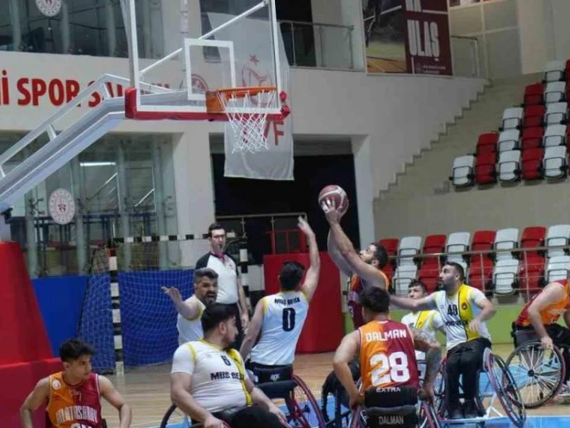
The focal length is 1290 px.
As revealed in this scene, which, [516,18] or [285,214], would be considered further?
[516,18]

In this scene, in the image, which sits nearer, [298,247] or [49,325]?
[49,325]

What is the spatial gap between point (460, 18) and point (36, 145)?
11471 mm

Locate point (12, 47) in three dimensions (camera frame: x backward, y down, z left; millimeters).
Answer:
(-17481, -2233, 3665)

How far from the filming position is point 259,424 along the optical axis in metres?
7.13

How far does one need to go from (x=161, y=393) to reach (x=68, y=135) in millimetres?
4998

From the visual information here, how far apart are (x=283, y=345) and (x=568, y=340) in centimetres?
328

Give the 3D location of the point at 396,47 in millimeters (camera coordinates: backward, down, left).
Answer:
(-22748, -2933, -1966)

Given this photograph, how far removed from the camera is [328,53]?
2191cm

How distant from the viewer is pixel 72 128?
10.7 meters

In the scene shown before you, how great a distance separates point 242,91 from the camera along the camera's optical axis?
37.7ft

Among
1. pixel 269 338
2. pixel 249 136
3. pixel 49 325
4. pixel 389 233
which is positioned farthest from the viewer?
pixel 389 233

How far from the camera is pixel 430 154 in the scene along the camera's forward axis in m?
23.1

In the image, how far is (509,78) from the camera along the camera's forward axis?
2478 centimetres

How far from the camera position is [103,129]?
10.8 m

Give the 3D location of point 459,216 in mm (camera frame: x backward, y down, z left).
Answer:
(-21082, 35, -2861)

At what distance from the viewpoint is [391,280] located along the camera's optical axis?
20.1 metres

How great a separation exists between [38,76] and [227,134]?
5.41m

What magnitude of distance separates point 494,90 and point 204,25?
10.4 meters

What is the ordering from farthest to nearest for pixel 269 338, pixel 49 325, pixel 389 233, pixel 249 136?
pixel 389 233 → pixel 49 325 → pixel 249 136 → pixel 269 338

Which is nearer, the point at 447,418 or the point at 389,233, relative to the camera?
the point at 447,418

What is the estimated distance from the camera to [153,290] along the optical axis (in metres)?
18.6

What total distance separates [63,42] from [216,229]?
7699 millimetres
